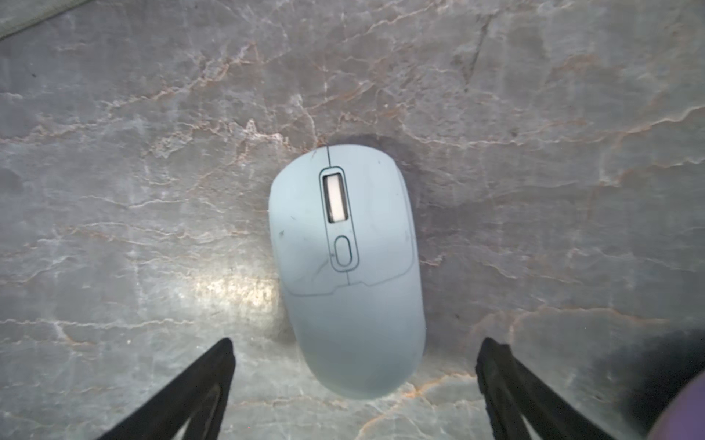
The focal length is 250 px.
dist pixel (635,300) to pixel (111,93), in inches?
Roughly 11.1in in a straight line.
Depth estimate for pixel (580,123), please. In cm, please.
Depth: 12.2cm.
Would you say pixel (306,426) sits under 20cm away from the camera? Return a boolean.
True
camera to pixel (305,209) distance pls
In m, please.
Estimated at 0.092m.
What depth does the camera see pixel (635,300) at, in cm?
The camera is 12.8cm from pixel (635,300).
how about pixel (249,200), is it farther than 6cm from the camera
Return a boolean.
True
